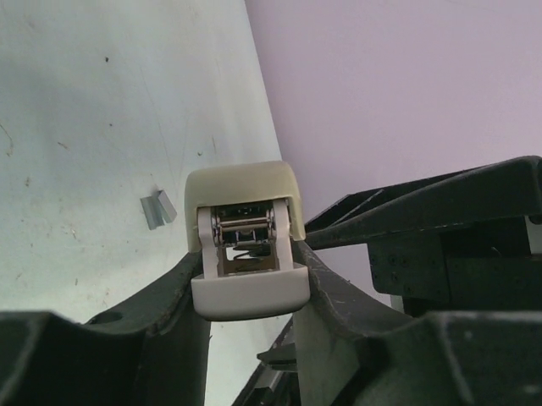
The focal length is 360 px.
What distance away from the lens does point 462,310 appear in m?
0.17

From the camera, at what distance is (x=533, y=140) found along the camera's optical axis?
2.191 feet

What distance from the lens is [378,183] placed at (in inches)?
29.42

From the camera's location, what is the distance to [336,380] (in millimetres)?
65

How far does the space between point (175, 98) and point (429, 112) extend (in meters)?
0.53

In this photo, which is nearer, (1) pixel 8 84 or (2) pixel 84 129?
(1) pixel 8 84

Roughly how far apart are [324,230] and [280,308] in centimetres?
8.9

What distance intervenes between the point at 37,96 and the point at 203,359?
19.0cm

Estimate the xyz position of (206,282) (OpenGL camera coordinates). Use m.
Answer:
(-0.015, -0.018, -0.083)

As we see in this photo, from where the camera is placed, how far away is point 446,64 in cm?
69.7

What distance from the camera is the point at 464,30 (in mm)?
684

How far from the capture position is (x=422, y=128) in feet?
2.35

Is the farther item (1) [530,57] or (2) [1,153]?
(1) [530,57]

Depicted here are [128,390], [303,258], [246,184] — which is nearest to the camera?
[128,390]

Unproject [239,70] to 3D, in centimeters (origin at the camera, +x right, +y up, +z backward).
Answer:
(-5.4, 22.2, -60.9)

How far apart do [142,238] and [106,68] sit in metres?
0.14

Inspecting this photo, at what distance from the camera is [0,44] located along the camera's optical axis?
19.4cm

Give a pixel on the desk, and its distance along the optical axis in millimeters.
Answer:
(22,127), 195 millimeters

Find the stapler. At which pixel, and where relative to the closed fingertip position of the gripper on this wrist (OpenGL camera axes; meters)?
(246,241), offset (0.001, 0.008, 0.054)
